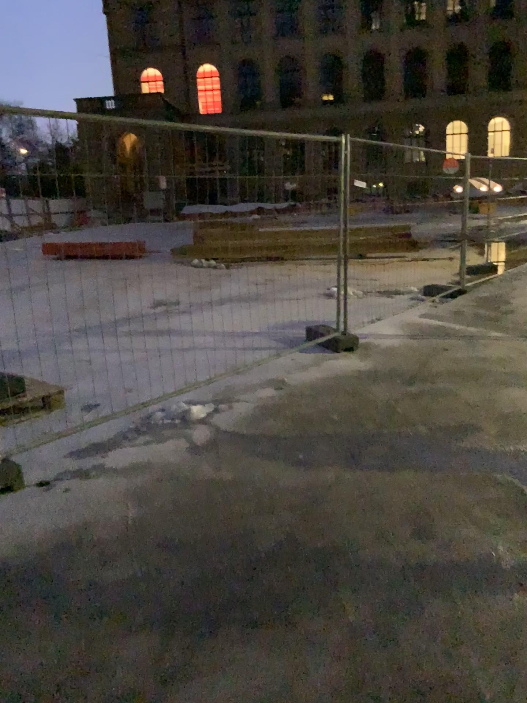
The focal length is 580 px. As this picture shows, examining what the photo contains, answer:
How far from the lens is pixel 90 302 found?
3.54 meters

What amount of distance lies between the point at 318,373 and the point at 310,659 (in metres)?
2.96

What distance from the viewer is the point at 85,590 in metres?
2.28

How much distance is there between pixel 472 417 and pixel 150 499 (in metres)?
2.19

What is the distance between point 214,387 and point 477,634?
2.80 metres

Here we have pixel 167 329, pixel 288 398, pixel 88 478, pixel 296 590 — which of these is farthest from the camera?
pixel 288 398

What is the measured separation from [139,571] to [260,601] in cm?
53

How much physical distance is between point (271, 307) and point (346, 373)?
31.8 inches

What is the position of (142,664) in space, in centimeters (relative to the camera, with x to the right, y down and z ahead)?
(-39, 105, 191)

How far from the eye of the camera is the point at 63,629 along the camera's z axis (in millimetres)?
2080

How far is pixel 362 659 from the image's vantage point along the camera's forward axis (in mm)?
1903

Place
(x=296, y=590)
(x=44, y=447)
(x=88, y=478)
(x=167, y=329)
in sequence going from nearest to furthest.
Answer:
1. (x=296, y=590)
2. (x=88, y=478)
3. (x=44, y=447)
4. (x=167, y=329)

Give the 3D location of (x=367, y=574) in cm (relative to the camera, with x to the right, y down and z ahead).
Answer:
(42, 92, 234)

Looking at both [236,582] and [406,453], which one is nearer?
[236,582]

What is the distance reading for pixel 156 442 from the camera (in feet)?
11.9

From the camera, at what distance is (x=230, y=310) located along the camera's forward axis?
441 centimetres

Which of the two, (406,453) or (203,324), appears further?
(203,324)

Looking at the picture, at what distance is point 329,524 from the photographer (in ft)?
8.83

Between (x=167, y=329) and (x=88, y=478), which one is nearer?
(x=88, y=478)

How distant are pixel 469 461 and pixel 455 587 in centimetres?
115

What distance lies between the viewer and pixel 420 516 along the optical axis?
2.73 metres

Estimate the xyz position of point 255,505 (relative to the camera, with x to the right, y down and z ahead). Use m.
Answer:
(-0.03, 0.80, 2.88)

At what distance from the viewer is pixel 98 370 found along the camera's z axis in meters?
3.64
